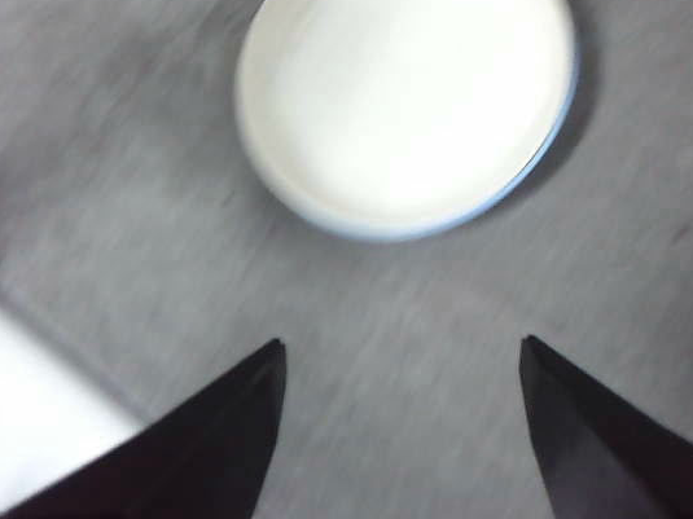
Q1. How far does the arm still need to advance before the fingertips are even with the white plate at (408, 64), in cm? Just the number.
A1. 27.5

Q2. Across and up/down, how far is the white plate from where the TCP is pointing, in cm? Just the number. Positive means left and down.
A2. -0.5, -2.9

